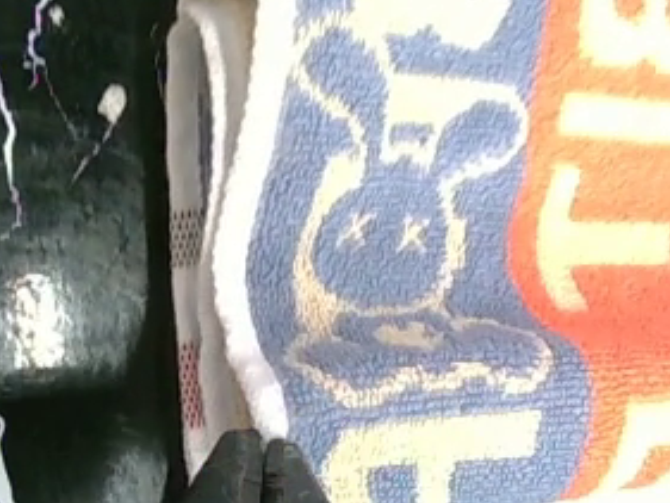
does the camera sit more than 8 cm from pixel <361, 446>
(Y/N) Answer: Y
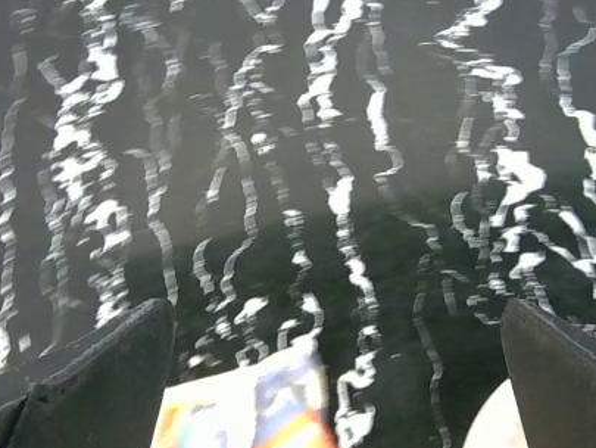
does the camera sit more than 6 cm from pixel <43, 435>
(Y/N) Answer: Y
